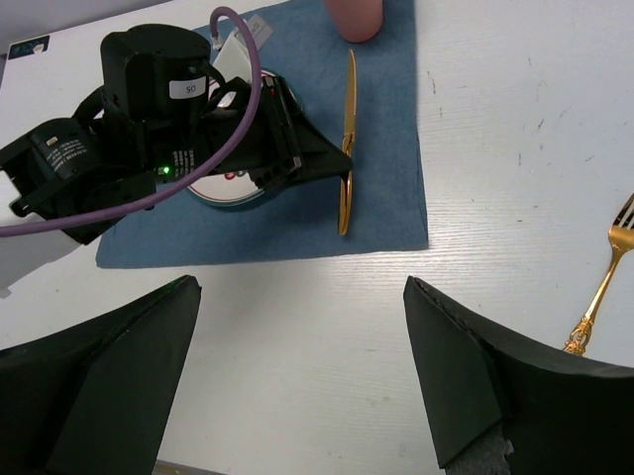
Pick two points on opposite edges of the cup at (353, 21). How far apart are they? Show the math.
Real size ≈ 6.3 cm
Edges: (333, 21), (382, 21)
Size in pixels = 382 - 333 = 49 px
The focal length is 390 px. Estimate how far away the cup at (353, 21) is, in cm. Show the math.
Distance from the camera = focal length × real size / size in pixels = 390 × 6.3 / 49 = 50.1 cm
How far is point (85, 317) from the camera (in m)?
0.573
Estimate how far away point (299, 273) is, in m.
0.473
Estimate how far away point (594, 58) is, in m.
0.411
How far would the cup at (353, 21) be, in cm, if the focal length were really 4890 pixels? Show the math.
Distance from the camera = focal length × real size / size in pixels = 4890 × 6.3 / 49 = 628.7 cm
